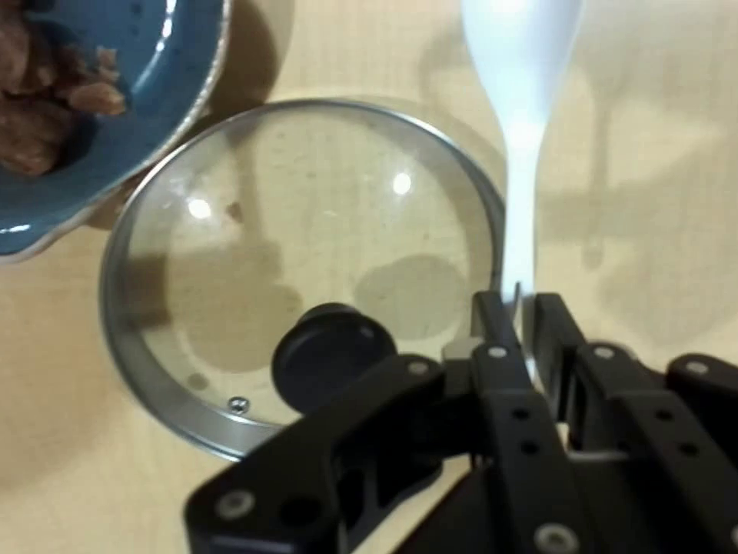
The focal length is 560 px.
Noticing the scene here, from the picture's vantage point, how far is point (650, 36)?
0.923 ft

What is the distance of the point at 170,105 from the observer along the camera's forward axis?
239 mm

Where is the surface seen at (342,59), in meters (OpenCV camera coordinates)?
(-0.012, -0.102, 0.267)

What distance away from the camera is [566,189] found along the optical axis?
0.313 m

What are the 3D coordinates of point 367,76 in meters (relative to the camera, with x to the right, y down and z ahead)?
(-0.001, -0.096, 0.271)

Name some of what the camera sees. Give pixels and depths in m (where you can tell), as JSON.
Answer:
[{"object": "white spoon", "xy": [521, 155], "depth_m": 0.156}, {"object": "glass lid", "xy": [301, 224]}, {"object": "bowl", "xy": [171, 77], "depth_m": 0.242}]

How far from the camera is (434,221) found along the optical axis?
310 mm

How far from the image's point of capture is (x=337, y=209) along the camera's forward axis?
11.77 inches

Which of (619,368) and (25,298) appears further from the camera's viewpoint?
(25,298)

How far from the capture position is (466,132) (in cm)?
29.0

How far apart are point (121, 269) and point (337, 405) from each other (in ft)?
0.731

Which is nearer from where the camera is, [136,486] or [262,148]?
[262,148]

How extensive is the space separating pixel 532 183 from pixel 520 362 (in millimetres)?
60

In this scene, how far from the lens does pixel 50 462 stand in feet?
1.127

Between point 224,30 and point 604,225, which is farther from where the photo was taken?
point 604,225

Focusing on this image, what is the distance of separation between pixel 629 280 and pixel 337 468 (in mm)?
308

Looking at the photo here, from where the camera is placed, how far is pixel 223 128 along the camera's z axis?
273 mm

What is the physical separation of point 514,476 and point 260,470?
0.040 m
